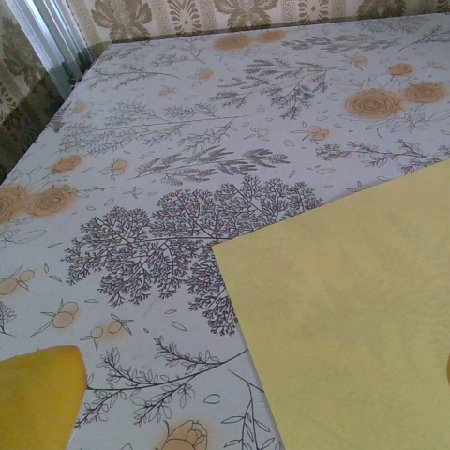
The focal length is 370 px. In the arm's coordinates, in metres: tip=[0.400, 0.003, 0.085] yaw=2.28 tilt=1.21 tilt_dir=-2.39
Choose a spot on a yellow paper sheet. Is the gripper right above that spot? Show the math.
Yellow paper sheet: pixel (353, 292)
Spot straight below the gripper: (285, 429)
Error right in the picture ≈ 0.037 m
Error up in the picture ≈ 0.058 m
Picture right, in the arm's axes = (cos(yaw), sin(yaw)) = (cos(2.28), sin(2.28)) = (-0.651, 0.759)
Picture up, in the arm's axes = (-sin(yaw), cos(yaw)) = (-0.759, -0.651)
Move = error right · picture right + error up · picture up = 0.037 · (-0.651, 0.759) + 0.058 · (-0.759, -0.651) = (-0.068, -0.010) m
Goal = tip + move = (0.400, 0.003) + (-0.068, -0.010) = (0.332, -0.007) m
Distance to move = √((-0.068)² + (-0.010)²) = 0.069 m
Lined up (within 0.02 m)? 0.069 ≥ 0.02, so no
